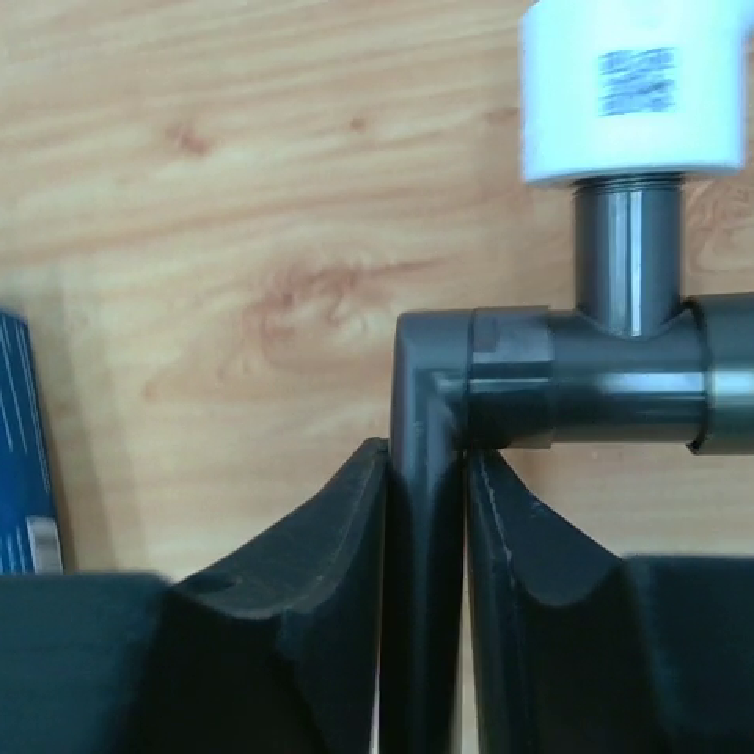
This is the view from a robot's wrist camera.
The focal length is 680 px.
Prompt: If you want to line up with the white fitting near 632,62, is it a left or a right move?
A: left
B: right
Response: B

Prompt: How far forward of the tool tip is the white fitting near 632,62, along the tool axis?
A: 0.025 m
B: 0.012 m
Response: A

